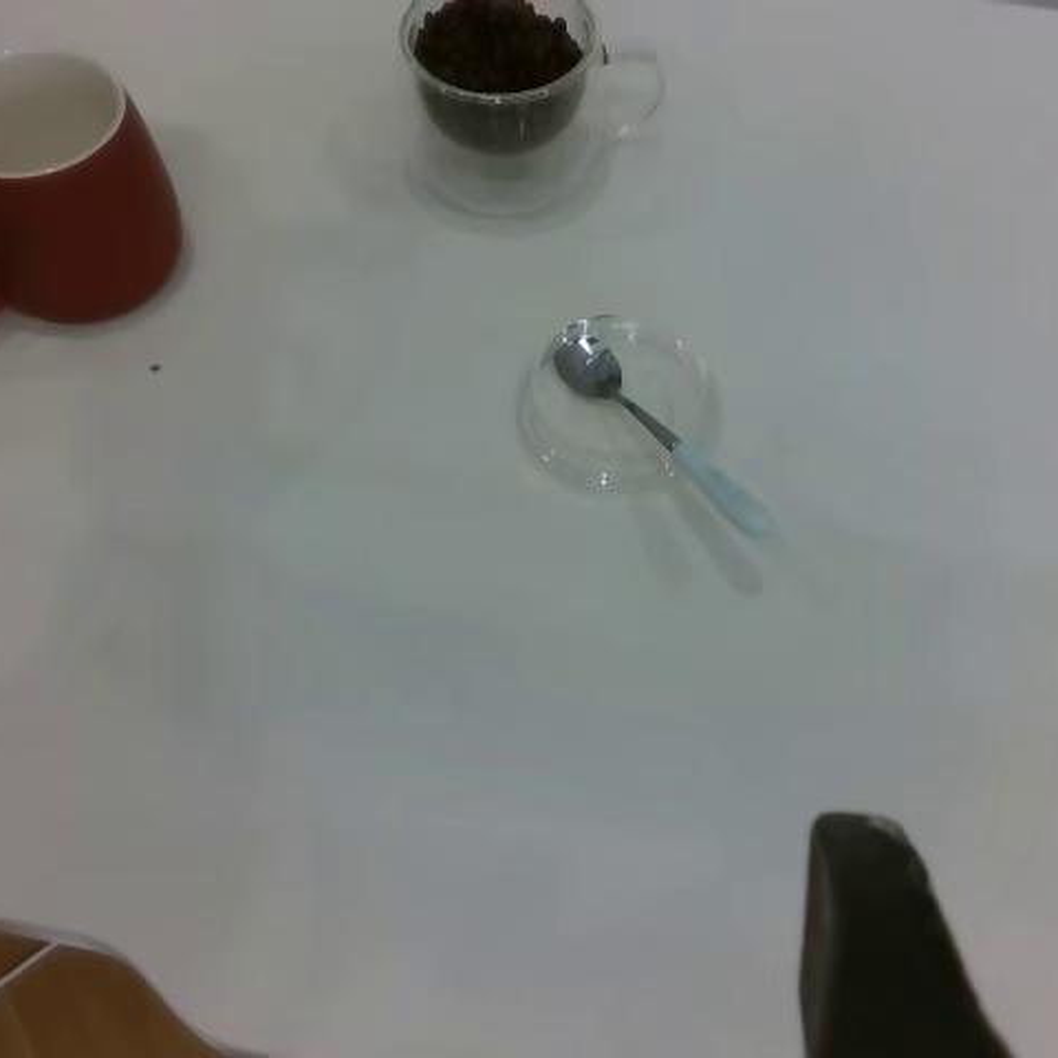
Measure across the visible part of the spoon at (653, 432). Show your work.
True size ~ 12.2 cm
Opposite edges: (563, 342), (758, 537)
Size in the image = sqrt((758 - 563)**2 + (537 - 342)**2) = 276 px
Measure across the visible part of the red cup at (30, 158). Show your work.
True size ~ 10.6 cm
Opposite edges: (20, 57), (48, 318)
Size in the image = sqrt((48 - 20)**2 + (318 - 57)**2) = 262 px
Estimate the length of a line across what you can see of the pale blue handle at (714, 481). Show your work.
True size ~ 5.4 cm
Opposite edges: (678, 445), (767, 534)
Size in the image = sqrt((767 - 678)**2 + (534 - 445)**2) = 126 px
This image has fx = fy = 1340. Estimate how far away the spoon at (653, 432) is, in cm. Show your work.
Distance = focal length * true size / size in the image = 1340 * 12.2 / 276 = 59.2 cm
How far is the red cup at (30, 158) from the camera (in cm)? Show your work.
Distance = focal length * true size / size in the image = 1340 * 10.6 / 262 = 54.2 cm
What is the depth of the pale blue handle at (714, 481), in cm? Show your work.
Distance = focal length * true size / size in the image = 1340 * 5.4 / 126 = 57.4 cm
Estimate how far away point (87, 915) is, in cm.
46.1
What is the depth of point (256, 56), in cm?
68.5
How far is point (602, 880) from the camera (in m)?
0.468
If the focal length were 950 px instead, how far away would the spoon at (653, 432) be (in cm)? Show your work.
Distance = focal length * true size / size in the image = 950 * 12.2 / 276 = 42.0 cm
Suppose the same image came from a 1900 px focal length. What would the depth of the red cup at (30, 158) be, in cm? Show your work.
Distance = focal length * true size / size in the image = 1900 * 10.6 / 262 = 76.9 cm
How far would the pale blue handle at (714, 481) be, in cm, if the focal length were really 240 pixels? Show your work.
Distance = focal length * true size / size in the image = 240 * 5.4 / 126 = 10.3 cm
